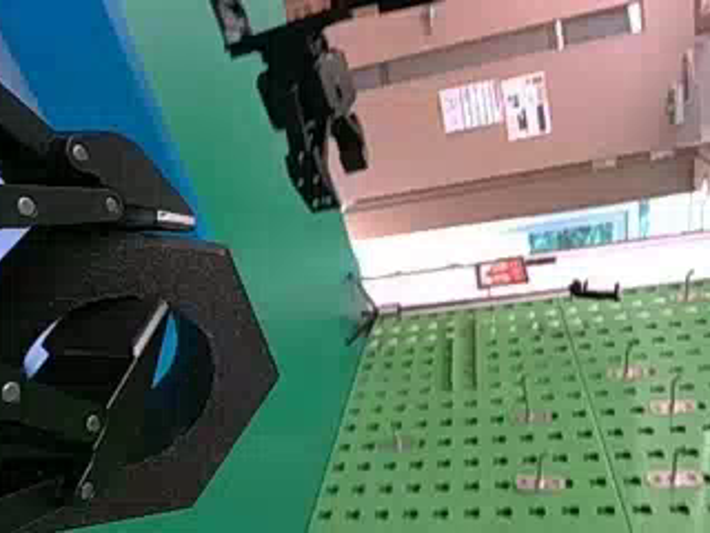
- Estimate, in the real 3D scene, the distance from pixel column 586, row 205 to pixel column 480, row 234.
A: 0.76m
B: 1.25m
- A
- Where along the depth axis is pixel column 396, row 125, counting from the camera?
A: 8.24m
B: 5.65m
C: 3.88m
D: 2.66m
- D
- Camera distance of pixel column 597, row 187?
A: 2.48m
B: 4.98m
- A
